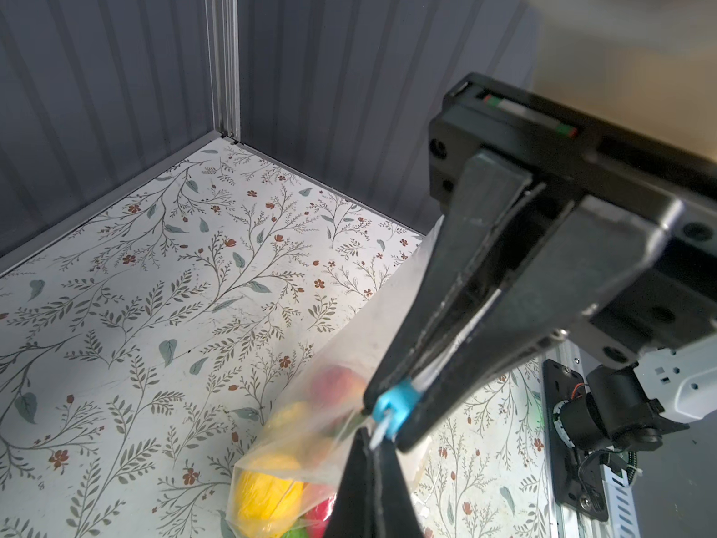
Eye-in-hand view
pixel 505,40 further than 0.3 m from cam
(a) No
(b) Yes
b

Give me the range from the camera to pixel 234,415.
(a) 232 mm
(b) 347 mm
b

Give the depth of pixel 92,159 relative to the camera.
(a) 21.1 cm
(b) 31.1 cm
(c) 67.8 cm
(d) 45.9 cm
d

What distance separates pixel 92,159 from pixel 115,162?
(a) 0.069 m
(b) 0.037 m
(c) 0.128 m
b

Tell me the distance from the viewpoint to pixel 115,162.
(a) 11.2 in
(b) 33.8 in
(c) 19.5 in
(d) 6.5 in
c

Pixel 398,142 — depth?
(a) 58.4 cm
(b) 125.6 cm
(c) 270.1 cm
a

